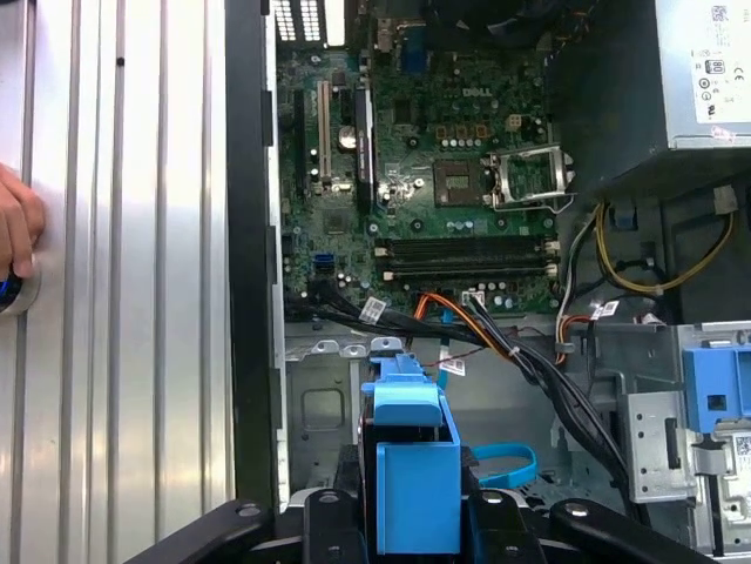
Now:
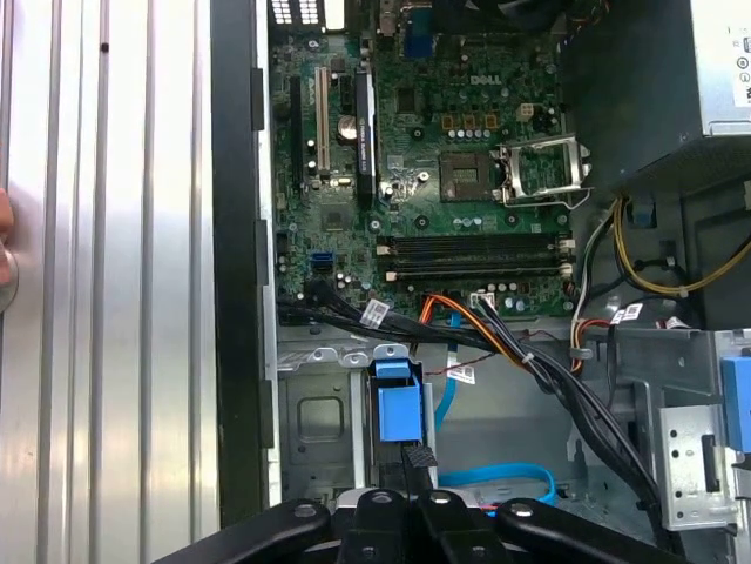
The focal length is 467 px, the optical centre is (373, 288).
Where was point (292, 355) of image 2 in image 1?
[297, 349]
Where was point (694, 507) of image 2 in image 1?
[657, 482]
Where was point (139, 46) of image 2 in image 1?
[152, 60]
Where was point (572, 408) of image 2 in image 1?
[554, 397]
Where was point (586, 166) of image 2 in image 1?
[569, 173]
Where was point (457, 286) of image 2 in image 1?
[449, 285]
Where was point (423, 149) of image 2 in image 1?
[418, 157]
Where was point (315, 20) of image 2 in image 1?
[317, 37]
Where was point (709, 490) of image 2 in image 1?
[671, 467]
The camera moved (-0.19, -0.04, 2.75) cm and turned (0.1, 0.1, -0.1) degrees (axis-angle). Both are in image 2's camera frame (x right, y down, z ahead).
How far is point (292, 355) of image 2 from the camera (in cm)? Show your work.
Match in image 1: (297, 349)
Lens distortion: small
Without the rotation = (297, 349) rotated by (-0.1, -0.1, 0.1) degrees = (296, 350)
Parallax in y = 350 - 355 = -5 px, too small to triangulate
Estimated depth ≈ 23.8 cm
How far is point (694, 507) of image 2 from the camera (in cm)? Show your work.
Match in image 1: (657, 482)
Lens distortion: small
Without the rotation = (657, 482) rotated by (-0.1, -0.1, 0.1) degrees = (656, 483)
Parallax in x = 656 - 694 = -38 px
Pixels from centre = 656 - 373 = 283 px
Depth = (focal length · move right - pixels from centre · move ahead) / parallax = (467 · (-0.19) - 283 · 2.75) / (-38) = (-88.73 - 778.25) / (-38) = -866.98 / (-38) = 22.8 cm
